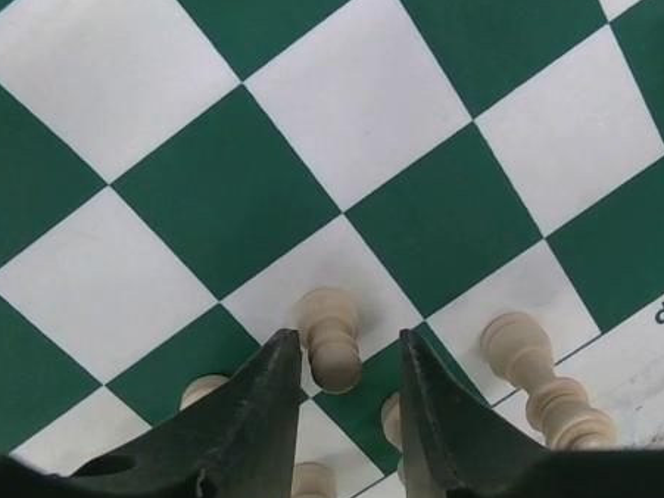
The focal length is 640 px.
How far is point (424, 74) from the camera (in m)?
0.14
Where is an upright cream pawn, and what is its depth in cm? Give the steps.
Pixel: (332, 335)
Endpoints: (324, 287), (331, 392)
Apparent size = √((331 - 324)² + (392 - 287)²) = 105 px
Physical size ≈ 2.6 cm
Distance from the camera = focal length · physical size / apparent size = 640 · 2.6 / 105 = 15.8 cm
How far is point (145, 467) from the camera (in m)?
0.07
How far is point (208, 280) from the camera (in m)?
0.15
